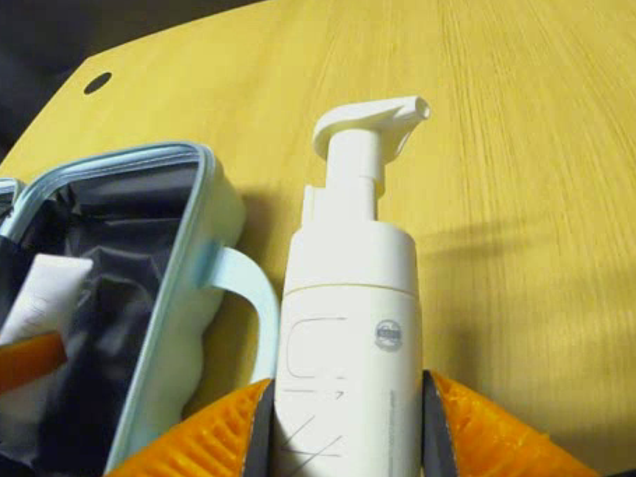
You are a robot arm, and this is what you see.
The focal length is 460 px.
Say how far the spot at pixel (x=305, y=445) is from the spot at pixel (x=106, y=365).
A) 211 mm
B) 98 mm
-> A)
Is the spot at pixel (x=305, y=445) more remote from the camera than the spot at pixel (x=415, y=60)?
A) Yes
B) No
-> B)
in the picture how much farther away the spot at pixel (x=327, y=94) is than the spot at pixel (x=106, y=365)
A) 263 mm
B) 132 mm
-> B)
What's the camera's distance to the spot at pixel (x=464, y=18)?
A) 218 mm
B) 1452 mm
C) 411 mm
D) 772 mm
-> C)
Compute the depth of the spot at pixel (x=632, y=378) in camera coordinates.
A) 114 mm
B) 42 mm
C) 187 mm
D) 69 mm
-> C)
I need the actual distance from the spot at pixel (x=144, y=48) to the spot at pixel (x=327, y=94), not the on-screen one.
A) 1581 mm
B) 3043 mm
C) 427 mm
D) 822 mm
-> C)
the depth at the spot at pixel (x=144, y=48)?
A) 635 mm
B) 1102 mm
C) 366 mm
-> A)
